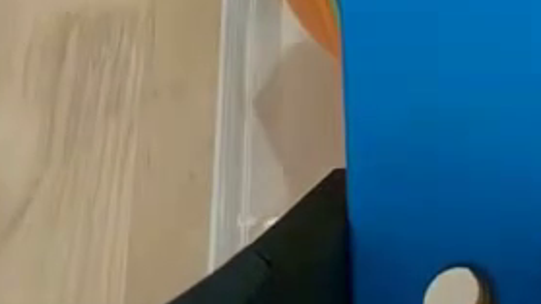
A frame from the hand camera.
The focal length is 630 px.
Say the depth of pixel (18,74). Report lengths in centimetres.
22.5 cm
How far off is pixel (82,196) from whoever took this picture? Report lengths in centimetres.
21.7 cm
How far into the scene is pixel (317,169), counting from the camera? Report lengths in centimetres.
22.1 cm
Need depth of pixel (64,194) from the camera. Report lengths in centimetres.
21.7 cm
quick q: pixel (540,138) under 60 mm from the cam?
Nope
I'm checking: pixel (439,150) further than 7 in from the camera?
Nope
